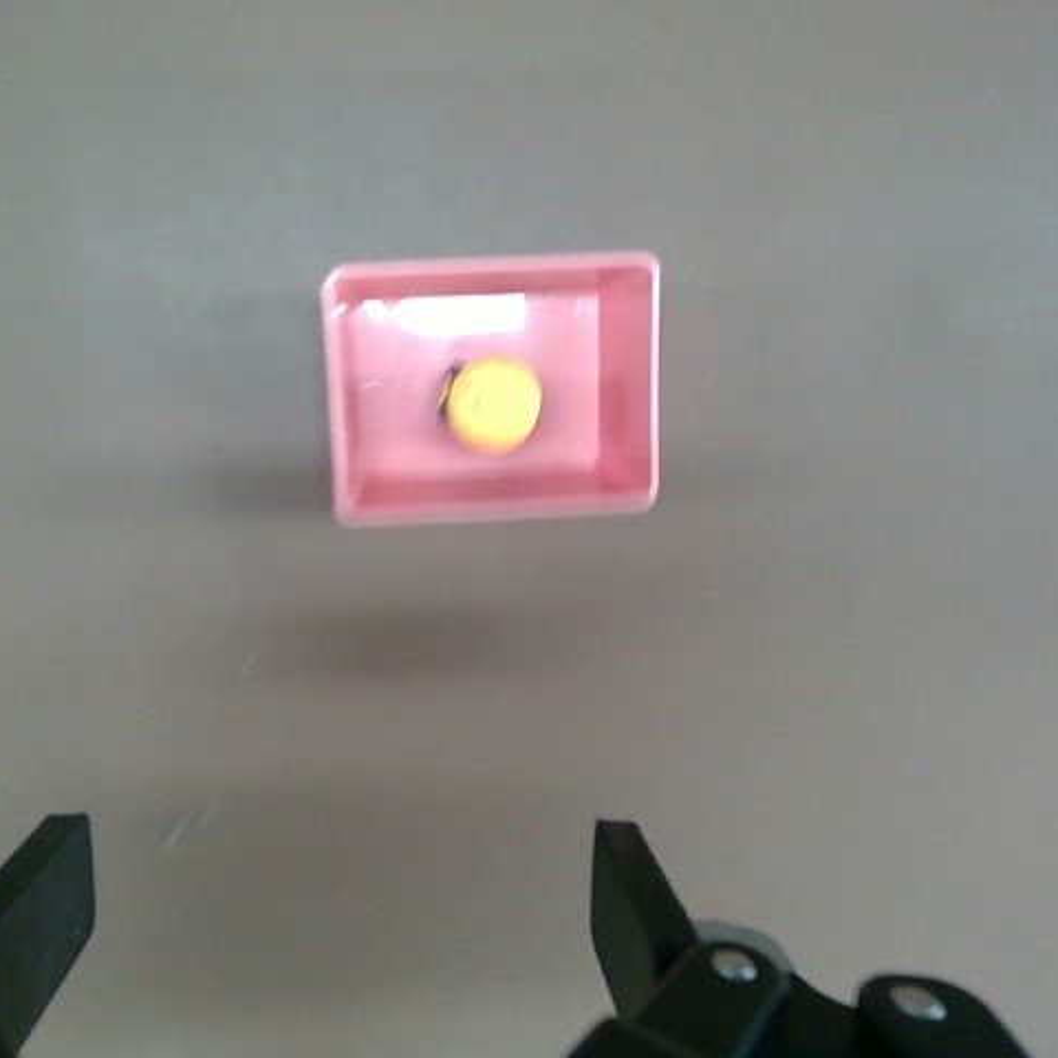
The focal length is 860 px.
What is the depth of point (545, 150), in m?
0.418
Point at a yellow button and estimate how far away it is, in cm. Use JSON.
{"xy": [492, 408], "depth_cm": 35.8}
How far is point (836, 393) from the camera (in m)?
0.447
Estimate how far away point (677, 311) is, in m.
0.436
